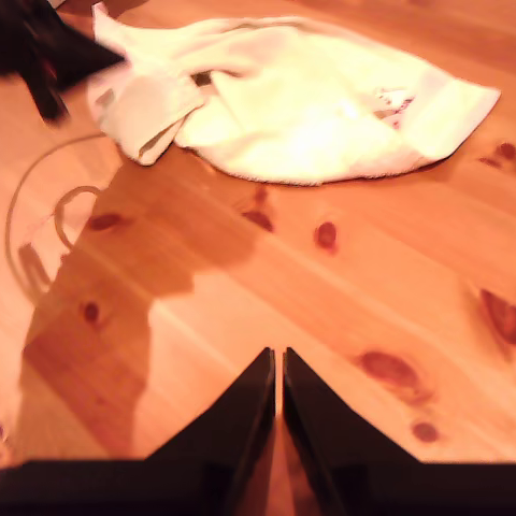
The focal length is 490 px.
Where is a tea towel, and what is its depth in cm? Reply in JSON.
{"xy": [297, 106], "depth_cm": 43.3}
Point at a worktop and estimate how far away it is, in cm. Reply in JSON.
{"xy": [371, 312], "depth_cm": 32.7}
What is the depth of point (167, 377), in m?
0.333
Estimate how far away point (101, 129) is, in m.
0.474
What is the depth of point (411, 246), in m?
0.344
